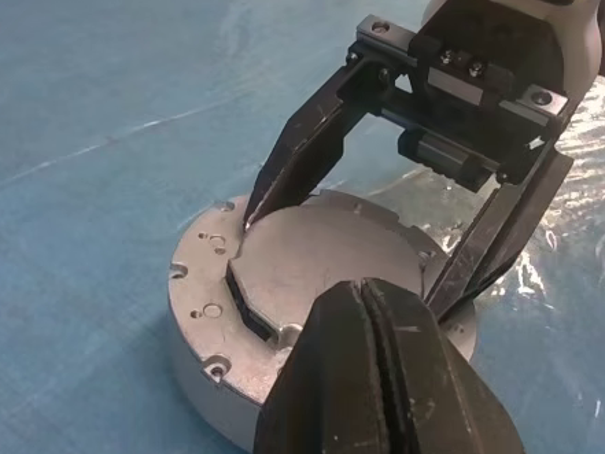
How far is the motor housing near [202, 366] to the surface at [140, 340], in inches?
Looks like 2.2 in.

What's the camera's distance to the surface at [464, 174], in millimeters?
It's 194 mm away.

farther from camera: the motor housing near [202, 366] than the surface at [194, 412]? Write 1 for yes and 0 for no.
0

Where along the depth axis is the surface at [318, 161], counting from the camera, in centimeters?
Looks like 19.2 cm.

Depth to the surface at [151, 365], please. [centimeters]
17.9 cm, roughly.

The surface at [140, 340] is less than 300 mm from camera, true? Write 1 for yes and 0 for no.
1

